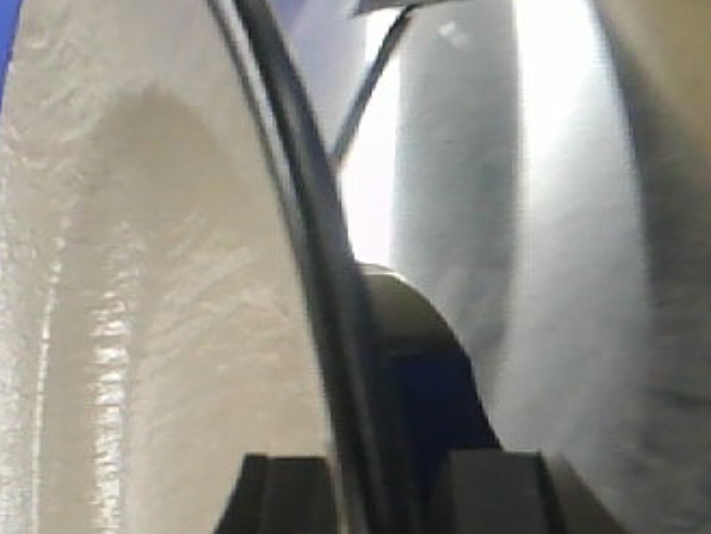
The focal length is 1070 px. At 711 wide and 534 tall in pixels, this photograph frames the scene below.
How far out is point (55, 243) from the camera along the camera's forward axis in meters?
0.235

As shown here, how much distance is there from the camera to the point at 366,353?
0.098 metres

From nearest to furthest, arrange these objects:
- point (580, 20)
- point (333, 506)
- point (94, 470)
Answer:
point (333, 506), point (94, 470), point (580, 20)

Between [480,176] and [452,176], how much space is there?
0.018 m

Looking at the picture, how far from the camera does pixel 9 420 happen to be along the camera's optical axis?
0.253 m

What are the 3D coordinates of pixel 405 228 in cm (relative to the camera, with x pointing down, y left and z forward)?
(-1.9, -2.4, 51.6)

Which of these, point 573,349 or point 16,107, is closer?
point 16,107

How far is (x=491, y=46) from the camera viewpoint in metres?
0.535

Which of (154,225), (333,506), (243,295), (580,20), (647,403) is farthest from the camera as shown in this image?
(580,20)

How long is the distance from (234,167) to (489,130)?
34.0 centimetres

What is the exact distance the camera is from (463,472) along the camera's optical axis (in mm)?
105

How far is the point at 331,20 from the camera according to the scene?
0.657 m

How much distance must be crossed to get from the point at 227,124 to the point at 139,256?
5.9 cm

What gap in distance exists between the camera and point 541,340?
422mm

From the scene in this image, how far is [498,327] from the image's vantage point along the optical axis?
44.2 cm

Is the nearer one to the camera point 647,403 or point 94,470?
point 94,470

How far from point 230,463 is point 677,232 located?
25.4 centimetres

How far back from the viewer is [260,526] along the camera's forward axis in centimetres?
10.2

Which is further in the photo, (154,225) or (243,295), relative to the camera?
(154,225)

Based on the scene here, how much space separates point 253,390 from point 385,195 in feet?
1.164

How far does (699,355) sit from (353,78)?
0.304 m

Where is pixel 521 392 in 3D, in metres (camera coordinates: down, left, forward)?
(0.049, -0.066, 0.417)

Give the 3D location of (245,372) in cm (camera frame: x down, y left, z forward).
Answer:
(1.9, 2.0, 19.3)
